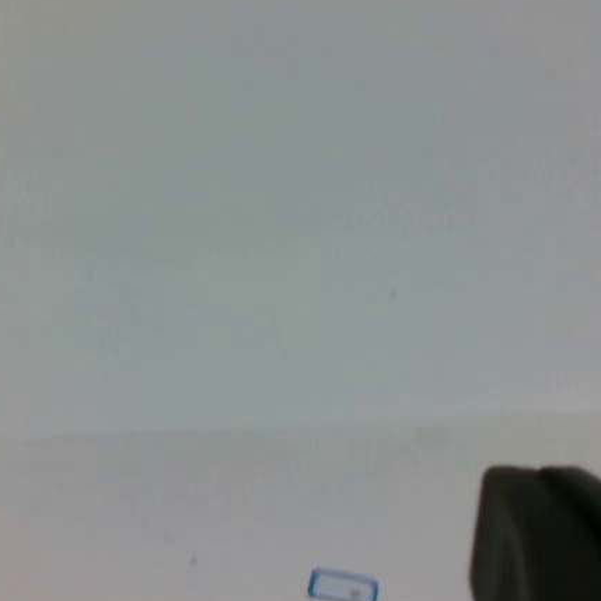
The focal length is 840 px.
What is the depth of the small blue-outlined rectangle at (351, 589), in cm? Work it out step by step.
True size ≈ 3.7 cm
Opposite edges: (310, 581), (377, 595)
Size in pixels = √((377 − 310)² + (595 − 581)²) = 68 px
Depth = focal length × true size / size in pixels = 840 × 3.7 / 68 = 45.7 cm
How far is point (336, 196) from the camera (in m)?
0.569
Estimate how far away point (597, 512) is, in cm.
9.7
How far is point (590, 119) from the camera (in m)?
0.561
